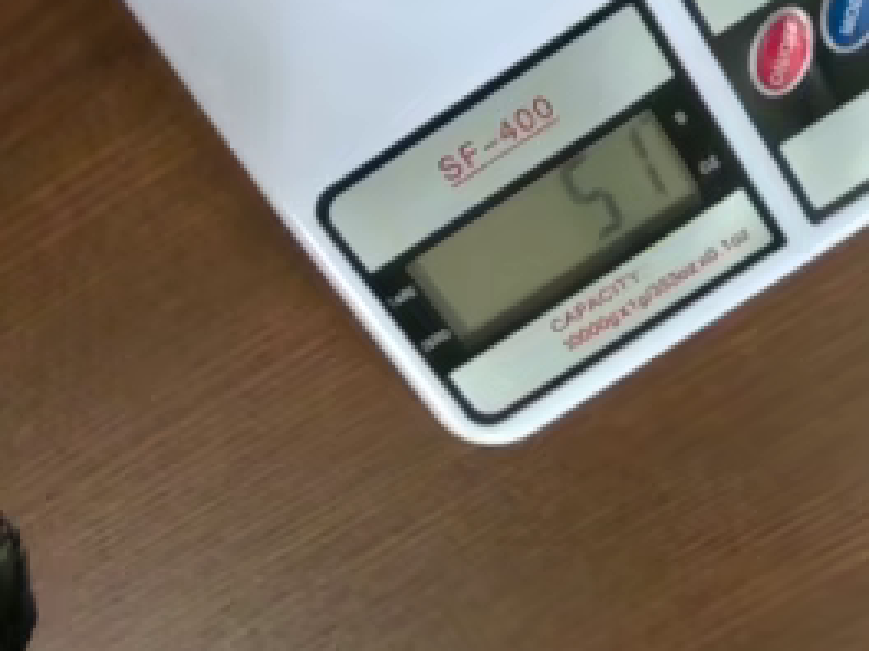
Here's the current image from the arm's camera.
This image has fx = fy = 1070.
**Question:** Scanning this image right to left, as in Arabic, would you reach the display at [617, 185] after or before the centre?
[A] before [B] after
**Answer:** [A] before

**Question:** If a crop mistakenly cut the display out of the photo, which half was kept, left or right?
[A] left [B] right
**Answer:** [A] left

**Question:** If the two vertical halves of the frame changed places, would the part of the white scale at [587, 50] be found to the right of the centre line?
[A] yes [B] no
**Answer:** [B] no

